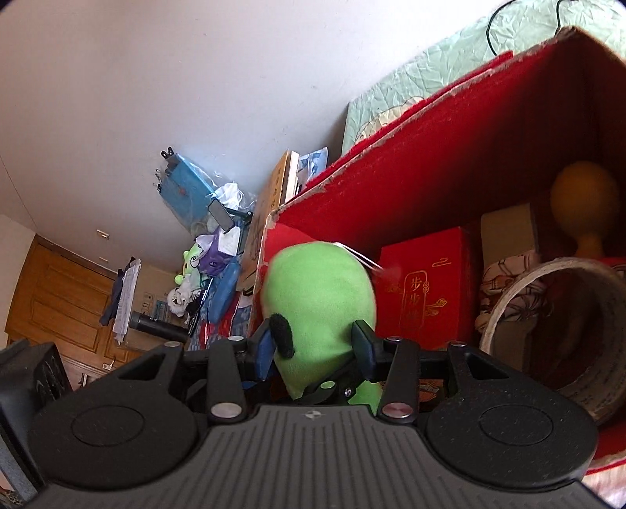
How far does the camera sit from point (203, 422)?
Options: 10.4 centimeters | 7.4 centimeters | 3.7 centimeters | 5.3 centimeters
5.3 centimeters
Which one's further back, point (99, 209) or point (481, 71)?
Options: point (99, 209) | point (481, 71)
point (99, 209)
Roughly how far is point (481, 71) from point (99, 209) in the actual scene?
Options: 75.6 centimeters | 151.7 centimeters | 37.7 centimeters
151.7 centimeters
